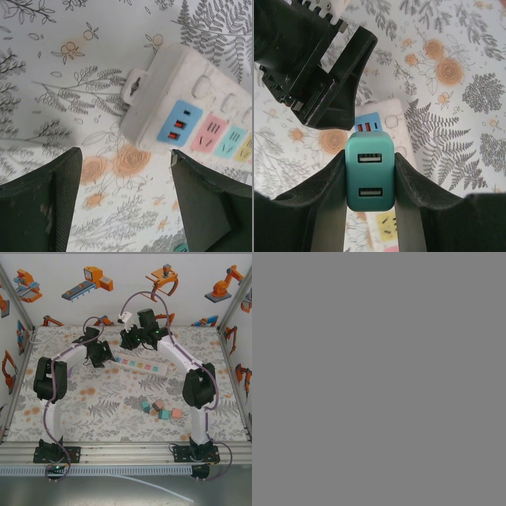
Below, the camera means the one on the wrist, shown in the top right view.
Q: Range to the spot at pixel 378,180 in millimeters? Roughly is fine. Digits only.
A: 114
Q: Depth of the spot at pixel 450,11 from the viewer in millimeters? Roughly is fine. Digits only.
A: 348
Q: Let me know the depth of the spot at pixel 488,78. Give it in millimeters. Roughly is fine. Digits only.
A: 337
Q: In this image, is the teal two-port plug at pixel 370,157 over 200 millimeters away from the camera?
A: no
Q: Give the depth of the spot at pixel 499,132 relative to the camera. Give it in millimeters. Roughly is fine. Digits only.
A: 328
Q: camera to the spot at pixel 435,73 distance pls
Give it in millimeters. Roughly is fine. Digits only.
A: 336
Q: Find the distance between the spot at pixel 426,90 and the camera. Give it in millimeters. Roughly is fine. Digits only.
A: 333
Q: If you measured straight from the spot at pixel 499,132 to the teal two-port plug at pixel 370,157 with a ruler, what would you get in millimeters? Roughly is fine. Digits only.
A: 275
